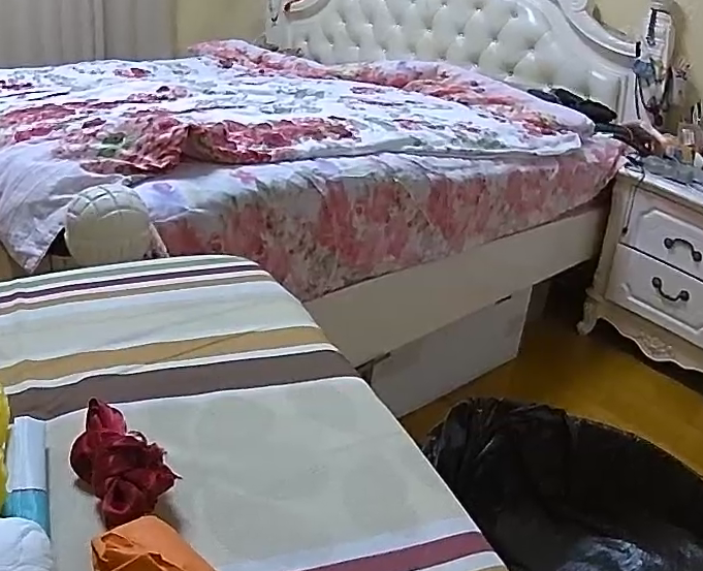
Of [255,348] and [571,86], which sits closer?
[255,348]

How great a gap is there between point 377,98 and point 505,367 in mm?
769

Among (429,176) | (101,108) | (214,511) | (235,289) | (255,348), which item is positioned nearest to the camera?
(214,511)

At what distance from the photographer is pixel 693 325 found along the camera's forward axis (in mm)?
1686

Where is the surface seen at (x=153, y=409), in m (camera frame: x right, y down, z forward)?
(-0.096, 0.060, 0.293)

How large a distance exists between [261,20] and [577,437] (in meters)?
3.081

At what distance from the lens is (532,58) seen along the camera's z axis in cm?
219.8

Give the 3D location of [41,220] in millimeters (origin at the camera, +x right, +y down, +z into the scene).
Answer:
(-339, -86, 652)

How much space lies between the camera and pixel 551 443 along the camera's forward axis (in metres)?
0.458

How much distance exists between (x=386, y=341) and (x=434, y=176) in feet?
1.024

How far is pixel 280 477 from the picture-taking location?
26.3 centimetres

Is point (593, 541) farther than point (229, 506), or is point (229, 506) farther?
point (593, 541)

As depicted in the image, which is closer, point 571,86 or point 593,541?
point 593,541

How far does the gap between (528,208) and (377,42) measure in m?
1.492

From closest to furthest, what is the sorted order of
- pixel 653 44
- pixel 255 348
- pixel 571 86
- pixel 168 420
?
pixel 168 420 < pixel 255 348 < pixel 653 44 < pixel 571 86

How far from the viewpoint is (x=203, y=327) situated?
38.0 centimetres

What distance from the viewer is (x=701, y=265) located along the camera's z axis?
1.642 m

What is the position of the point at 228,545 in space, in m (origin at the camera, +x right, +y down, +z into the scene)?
(-0.045, 0.098, 0.221)

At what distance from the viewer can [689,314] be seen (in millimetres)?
1693

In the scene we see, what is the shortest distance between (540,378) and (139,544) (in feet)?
5.189

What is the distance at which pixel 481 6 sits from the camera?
7.442ft

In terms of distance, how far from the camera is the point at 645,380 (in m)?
1.751

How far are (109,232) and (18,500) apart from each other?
1.416 feet
